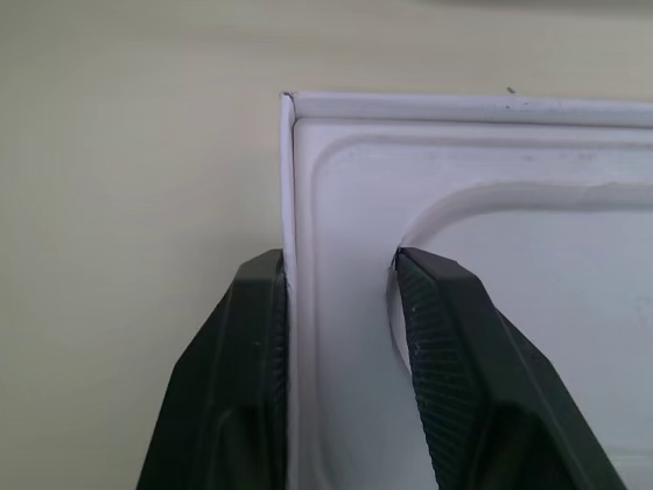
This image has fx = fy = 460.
Q: how about the surface at x=328, y=163, is it farther than 20 cm from the camera
True or false?
A: false
Q: the depth at the surface at x=306, y=219?
A: 10.0 cm
Q: Give the depth of the surface at x=265, y=345 relative to the camera.
A: 6.5 cm
